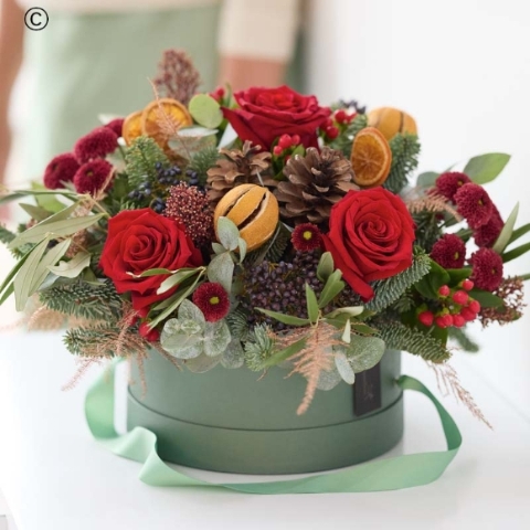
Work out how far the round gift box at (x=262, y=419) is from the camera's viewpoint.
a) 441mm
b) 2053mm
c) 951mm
c) 951mm
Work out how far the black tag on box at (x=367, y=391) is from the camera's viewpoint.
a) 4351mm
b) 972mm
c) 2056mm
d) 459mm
b) 972mm
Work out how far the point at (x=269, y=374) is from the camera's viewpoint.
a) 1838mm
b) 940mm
b) 940mm
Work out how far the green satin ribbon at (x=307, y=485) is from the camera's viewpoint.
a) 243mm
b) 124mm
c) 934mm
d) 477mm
c) 934mm
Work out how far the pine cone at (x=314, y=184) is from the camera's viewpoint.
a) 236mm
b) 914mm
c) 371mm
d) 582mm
b) 914mm
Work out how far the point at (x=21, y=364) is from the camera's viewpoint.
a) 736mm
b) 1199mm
b) 1199mm
